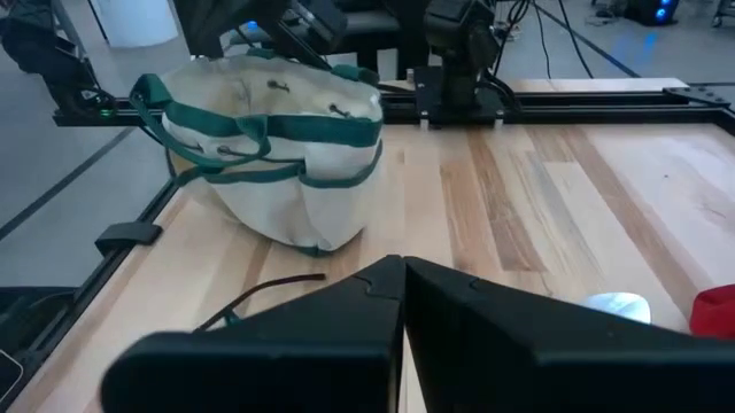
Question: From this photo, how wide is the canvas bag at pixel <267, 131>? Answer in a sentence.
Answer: The canvas bag at pixel <267, 131> is approximately 19.4 centimeters in width.

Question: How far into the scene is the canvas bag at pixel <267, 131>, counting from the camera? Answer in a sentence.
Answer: The canvas bag at pixel <267, 131> lies at roughly 27.3 centimeters from the camera.

